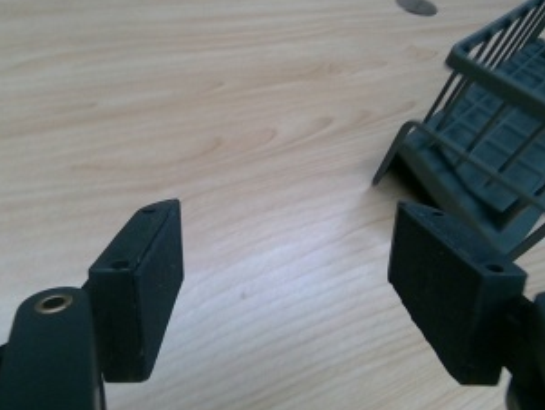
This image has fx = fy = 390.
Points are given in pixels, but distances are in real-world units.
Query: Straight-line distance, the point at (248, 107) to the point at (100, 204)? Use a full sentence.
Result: Measured in 3D, the distance from the point at (248, 107) to the point at (100, 204) is 0.135 meters.
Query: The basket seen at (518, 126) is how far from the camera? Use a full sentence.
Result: The depth of the basket seen at (518, 126) is 0.277 meters.
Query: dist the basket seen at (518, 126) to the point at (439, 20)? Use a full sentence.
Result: From the basket seen at (518, 126) to the point at (439, 20) it is 0.233 meters.
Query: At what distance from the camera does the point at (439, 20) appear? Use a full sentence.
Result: The point at (439, 20) lies at roughly 0.452 meters from the camera.
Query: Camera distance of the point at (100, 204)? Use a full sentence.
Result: The point at (100, 204) appears at a camera distance of 0.228 meters.
